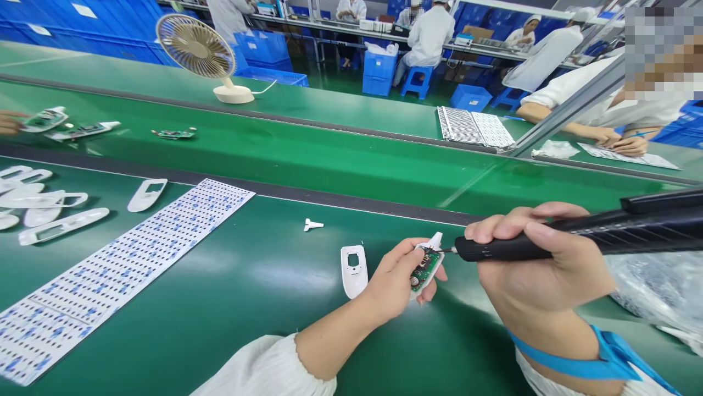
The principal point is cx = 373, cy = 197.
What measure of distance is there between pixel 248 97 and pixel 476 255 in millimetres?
848

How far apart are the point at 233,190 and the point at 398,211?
1.099 feet

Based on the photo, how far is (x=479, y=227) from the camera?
0.166 m

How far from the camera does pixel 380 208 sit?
0.344 meters

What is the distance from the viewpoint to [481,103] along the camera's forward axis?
224.9cm

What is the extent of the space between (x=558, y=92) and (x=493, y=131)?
351mm

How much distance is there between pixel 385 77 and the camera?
224.0 cm

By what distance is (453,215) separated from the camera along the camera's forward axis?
0.363 meters

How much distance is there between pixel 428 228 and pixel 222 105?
2.828ft

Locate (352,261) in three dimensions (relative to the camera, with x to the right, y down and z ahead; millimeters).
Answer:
(-35, 139, 281)

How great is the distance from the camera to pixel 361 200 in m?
0.354

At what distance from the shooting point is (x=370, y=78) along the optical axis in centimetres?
220.3

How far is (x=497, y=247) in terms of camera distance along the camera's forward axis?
0.504 feet

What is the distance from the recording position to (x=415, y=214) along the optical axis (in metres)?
0.346

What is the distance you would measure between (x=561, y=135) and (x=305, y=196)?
1.028 metres

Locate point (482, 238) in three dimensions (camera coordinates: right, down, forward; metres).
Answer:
(0.100, 0.049, 0.155)

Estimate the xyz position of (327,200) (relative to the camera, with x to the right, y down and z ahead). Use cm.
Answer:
(-9.3, 1.0, 34.6)
